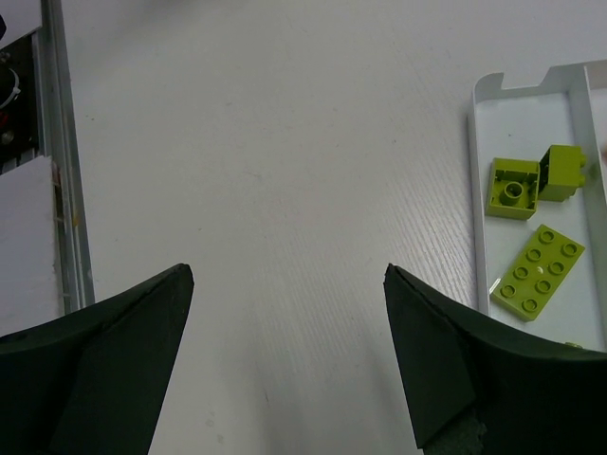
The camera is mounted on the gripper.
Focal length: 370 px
**Question:** Verify: point <277, 136> has smaller depth from the camera than point <414, 260>.
**Answer:** No

**Question:** Estimate the distance between the camera and point <489, 98>. Tell me briefly.
**Answer:** Its depth is about 321 mm.

**Question:** Which object lies further away from the lens, point <489, 75> or point <455, 397>? Tell me briefly.
**Answer:** My answer is point <489, 75>.

**Question:** Give the 3D distance separating point <489, 98> and point <489, 75>. Tell me briefly.
**Answer:** About 30 mm, straight-line.

**Question:** Give an estimate of the distance between point <423, 239> and point <414, 260>. Tell me briefly.
**Answer:** Approximately 19 mm.

